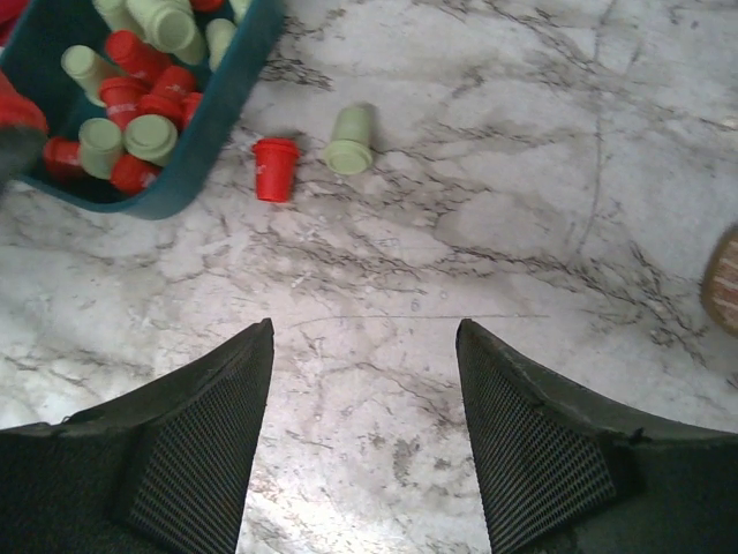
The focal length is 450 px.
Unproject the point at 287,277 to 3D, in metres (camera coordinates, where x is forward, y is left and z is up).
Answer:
(0.344, 0.063, 0.002)

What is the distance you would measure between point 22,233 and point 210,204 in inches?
6.43

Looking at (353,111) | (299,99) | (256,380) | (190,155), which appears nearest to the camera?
(256,380)

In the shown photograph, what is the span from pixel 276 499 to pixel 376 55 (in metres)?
0.347

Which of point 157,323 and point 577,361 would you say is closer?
point 577,361

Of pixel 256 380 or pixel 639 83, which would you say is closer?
pixel 256 380

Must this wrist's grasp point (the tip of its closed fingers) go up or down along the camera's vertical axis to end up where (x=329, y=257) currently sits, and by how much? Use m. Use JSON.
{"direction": "up", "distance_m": 0.034}

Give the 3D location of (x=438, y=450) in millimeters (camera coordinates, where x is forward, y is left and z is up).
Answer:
(314, -47, -119)

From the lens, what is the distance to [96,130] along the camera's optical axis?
1.015ft

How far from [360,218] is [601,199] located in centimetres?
17.8

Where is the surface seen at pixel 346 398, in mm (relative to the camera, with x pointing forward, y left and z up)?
(326, 18, -86)

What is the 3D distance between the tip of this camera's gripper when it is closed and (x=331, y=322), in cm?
18.9

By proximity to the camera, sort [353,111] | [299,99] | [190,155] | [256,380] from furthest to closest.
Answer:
1. [299,99]
2. [353,111]
3. [190,155]
4. [256,380]

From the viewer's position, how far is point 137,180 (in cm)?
31.8

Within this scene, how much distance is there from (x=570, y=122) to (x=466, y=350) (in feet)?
0.905

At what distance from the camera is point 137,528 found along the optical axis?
0.221ft

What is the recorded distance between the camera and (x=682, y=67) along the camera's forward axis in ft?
1.109

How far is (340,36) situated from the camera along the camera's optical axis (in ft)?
1.217

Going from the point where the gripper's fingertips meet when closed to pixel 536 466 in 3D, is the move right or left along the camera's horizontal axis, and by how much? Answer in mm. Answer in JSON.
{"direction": "right", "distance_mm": 35}

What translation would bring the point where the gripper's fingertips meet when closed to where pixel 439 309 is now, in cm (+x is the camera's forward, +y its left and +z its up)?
(18.0, -5.5, -0.4)

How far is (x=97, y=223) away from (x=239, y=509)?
33.4cm

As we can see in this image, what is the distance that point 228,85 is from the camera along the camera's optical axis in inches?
12.68

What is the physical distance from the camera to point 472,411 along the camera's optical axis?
0.419 ft

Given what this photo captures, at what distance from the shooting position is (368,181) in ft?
1.145

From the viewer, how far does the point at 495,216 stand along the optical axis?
0.335m

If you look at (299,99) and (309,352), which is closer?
(309,352)

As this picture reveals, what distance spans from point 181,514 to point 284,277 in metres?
0.271
